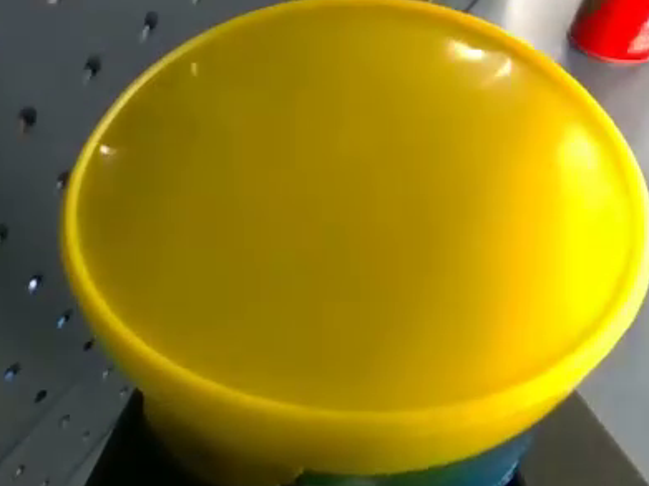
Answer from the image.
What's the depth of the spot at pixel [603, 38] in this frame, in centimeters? 41.0
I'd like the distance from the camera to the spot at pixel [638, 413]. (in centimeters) 26.6
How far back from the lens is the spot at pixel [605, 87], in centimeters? 42.1
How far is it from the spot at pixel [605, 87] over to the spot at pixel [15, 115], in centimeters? 40.7
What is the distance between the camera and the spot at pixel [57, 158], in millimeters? 183
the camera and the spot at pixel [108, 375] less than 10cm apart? No
